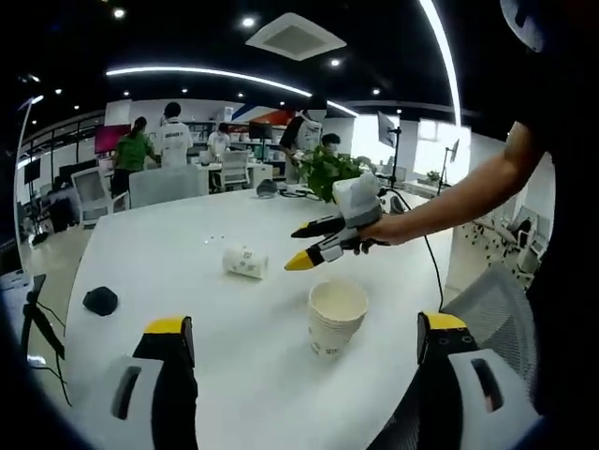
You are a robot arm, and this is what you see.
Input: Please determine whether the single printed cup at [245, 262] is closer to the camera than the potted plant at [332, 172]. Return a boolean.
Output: True
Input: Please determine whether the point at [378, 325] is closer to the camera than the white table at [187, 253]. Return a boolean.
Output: True
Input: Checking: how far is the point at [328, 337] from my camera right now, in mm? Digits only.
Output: 208
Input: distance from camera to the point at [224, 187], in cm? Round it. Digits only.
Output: 281
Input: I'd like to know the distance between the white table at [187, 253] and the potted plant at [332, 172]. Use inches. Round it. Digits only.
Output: 25
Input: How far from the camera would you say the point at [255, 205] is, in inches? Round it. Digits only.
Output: 37
